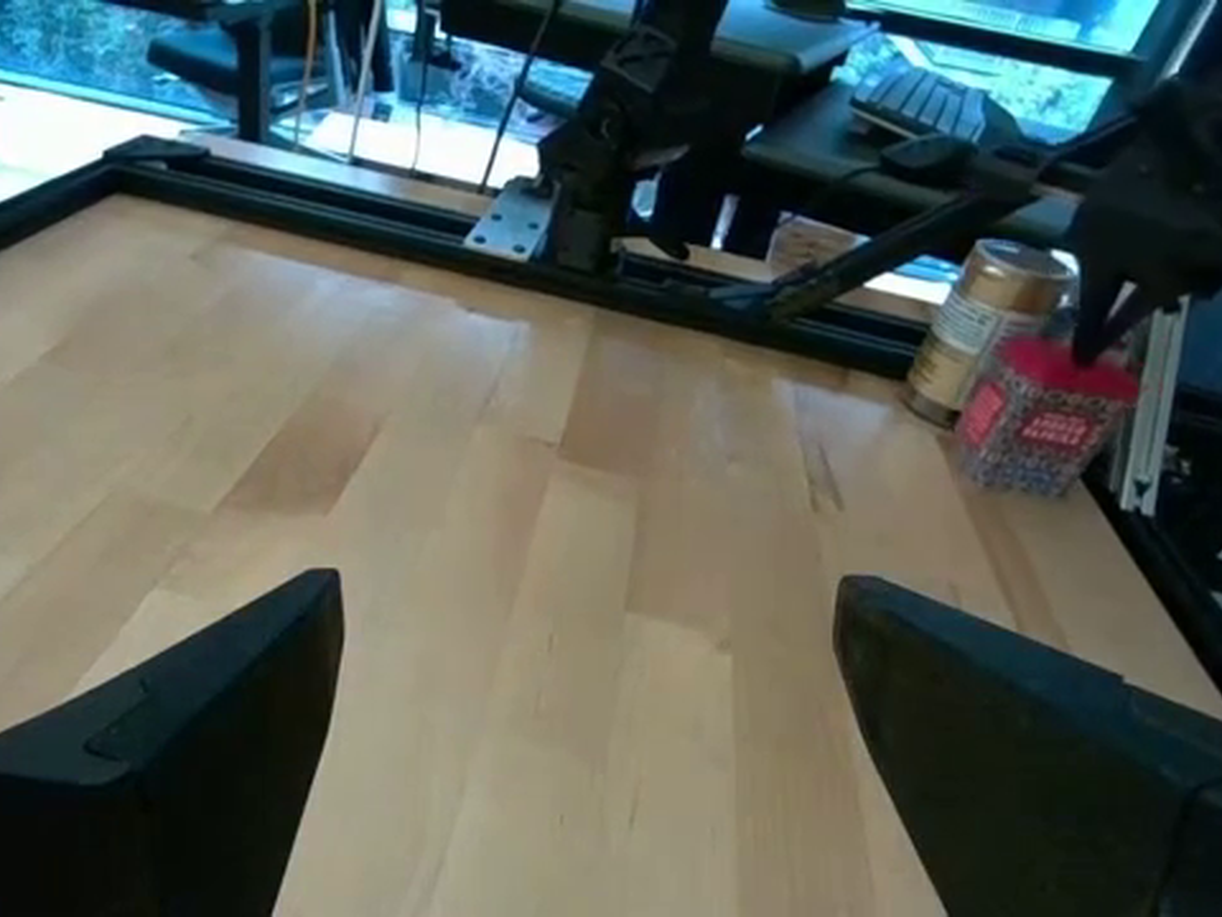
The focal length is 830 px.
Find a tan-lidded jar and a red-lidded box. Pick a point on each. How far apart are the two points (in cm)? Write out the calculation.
Tan-lidded jar: at (983, 322), depth ~ 50.3 cm
Red-lidded box: at (1045, 419), depth ~ 47.3 cm
Difference in the image plane ~ 6.4 cm
Depth difference = 50.3 - 47.3 = 3.0 cm
Total distance = sqrt(difference in the image plane**2 + depth difference**2) = sqrt(6.4**2 + 3.0**2) = 7.1 cm
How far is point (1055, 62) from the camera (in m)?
2.688
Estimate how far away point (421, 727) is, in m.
0.299
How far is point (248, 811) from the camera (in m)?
0.077
